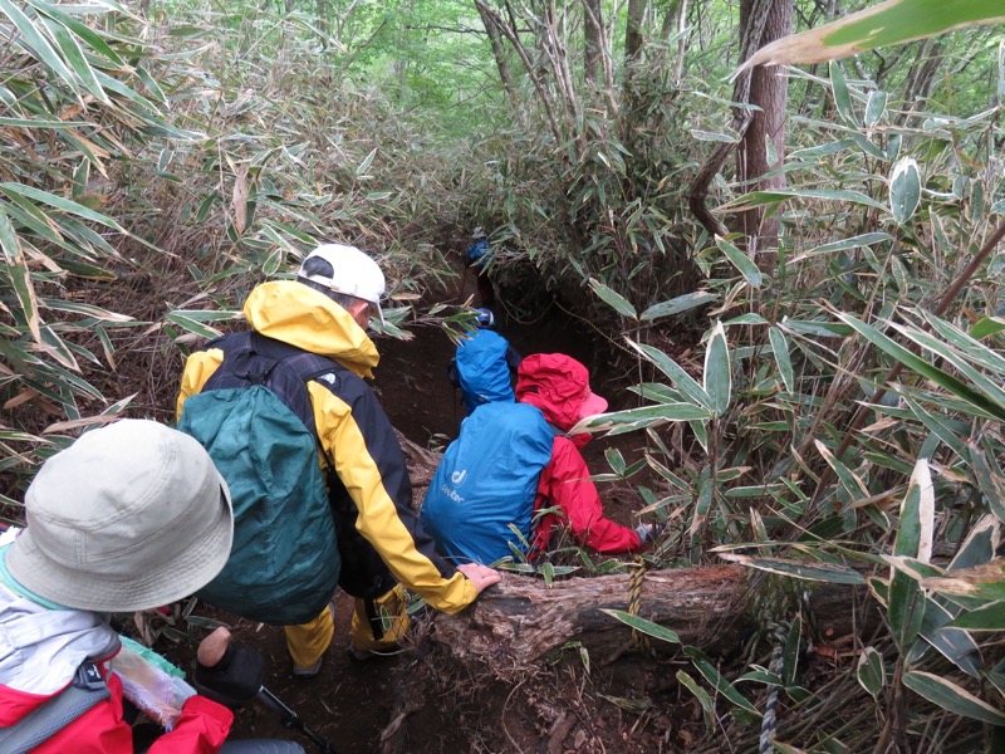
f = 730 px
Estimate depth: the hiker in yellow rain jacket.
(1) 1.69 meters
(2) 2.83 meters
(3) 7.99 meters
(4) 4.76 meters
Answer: (1)
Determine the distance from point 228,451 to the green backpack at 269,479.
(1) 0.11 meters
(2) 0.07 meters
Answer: (1)
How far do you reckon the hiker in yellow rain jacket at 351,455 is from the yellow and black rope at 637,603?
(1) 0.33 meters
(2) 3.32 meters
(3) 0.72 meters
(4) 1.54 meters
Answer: (3)
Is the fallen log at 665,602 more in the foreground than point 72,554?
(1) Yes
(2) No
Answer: (2)
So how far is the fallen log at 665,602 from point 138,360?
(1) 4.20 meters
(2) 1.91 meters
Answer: (2)
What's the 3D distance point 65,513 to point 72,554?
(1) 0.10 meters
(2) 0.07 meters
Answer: (2)
